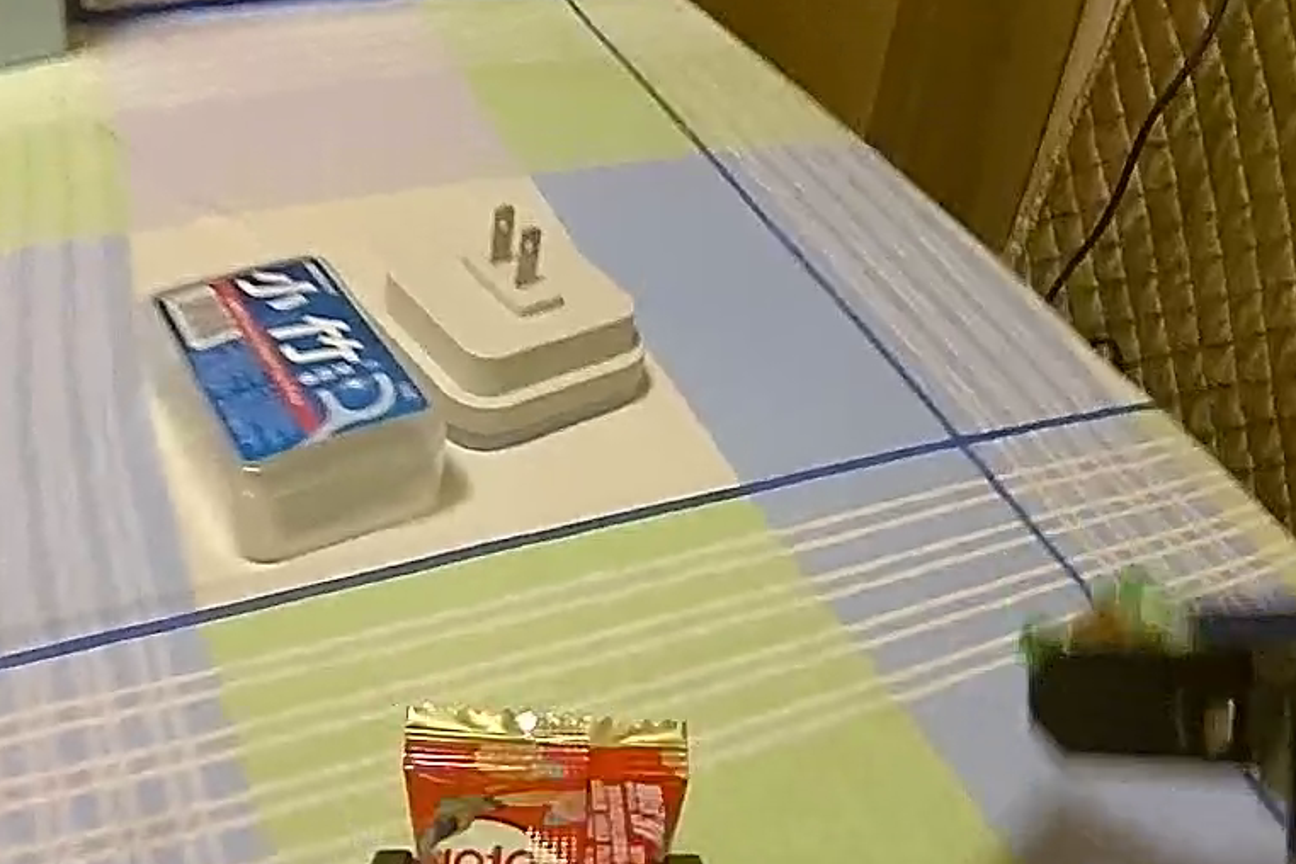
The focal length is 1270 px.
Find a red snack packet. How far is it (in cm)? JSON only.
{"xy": [543, 818], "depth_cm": 15.4}
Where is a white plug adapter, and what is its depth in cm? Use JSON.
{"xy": [524, 342], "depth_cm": 33.0}
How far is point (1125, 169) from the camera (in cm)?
80.0
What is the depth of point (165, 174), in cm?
43.2
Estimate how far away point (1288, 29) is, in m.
0.661
